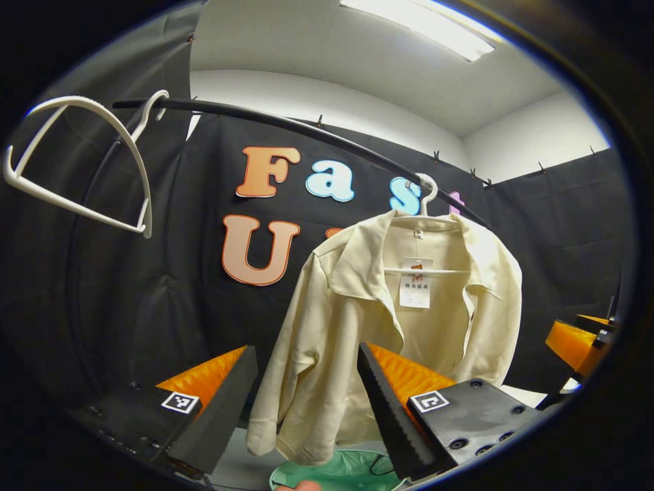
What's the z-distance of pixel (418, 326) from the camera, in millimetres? approximately 304 mm
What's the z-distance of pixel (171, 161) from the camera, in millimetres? approximately 756 mm
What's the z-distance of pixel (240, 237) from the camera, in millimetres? approximately 819 mm
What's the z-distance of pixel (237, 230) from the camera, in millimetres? approximately 821 mm
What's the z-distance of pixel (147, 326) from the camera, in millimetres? approximately 512 mm
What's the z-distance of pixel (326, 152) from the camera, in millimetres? approximately 1021 mm
